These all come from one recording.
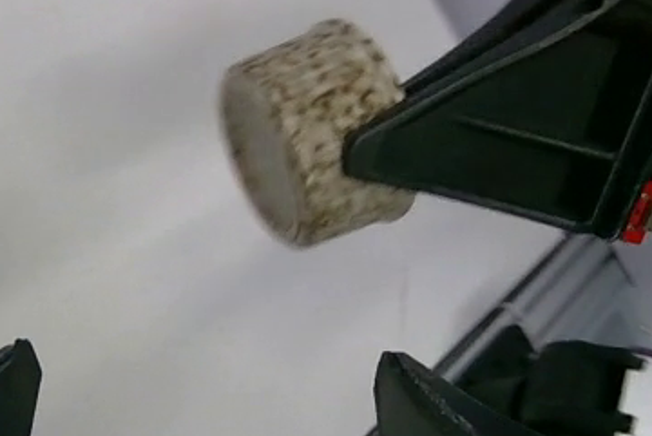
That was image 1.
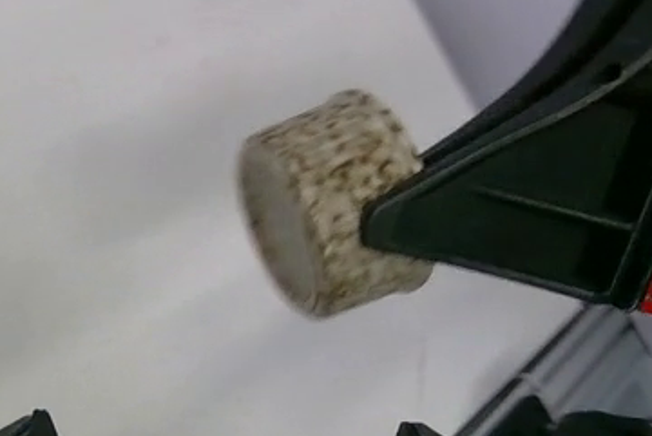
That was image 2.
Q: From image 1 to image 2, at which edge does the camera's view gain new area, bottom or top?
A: Top.
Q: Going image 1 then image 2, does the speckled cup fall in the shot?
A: Yes.
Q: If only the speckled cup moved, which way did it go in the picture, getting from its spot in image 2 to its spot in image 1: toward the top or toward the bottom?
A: Toward the top.
